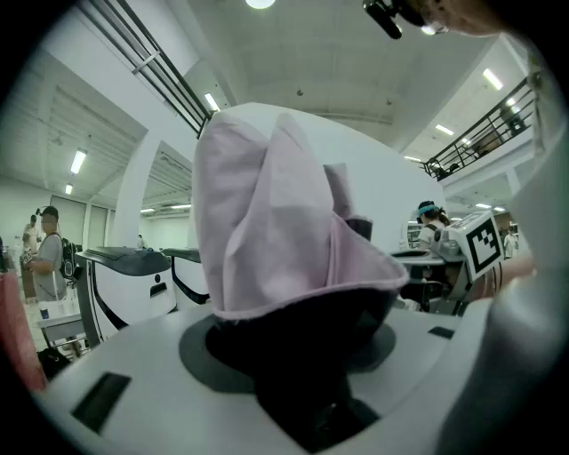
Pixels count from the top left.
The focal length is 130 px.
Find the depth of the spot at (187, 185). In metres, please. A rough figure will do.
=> 2.6 m
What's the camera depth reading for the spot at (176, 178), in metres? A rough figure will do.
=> 2.2 m
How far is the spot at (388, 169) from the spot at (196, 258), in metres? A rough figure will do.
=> 2.5 m
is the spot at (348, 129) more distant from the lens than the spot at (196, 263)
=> yes
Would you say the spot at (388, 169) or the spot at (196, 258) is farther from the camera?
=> the spot at (388, 169)
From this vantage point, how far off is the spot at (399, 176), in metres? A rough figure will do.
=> 1.4 m
